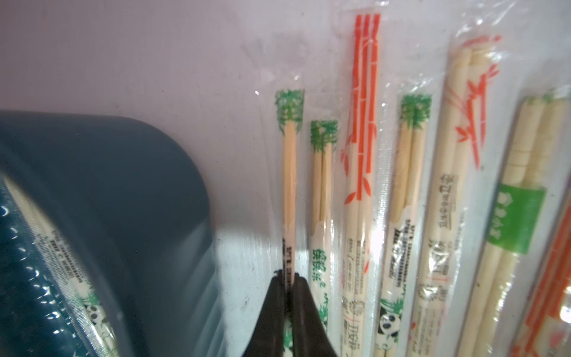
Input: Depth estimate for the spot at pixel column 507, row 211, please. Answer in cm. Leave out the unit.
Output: 8.4
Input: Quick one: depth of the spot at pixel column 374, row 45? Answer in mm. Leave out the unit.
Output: 77
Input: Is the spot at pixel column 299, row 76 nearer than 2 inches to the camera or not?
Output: No
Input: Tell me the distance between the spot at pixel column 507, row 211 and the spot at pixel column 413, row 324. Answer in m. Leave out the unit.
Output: 0.069
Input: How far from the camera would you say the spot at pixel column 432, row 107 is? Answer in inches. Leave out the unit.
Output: 3.1
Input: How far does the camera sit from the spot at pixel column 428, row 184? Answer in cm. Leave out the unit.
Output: 8.7
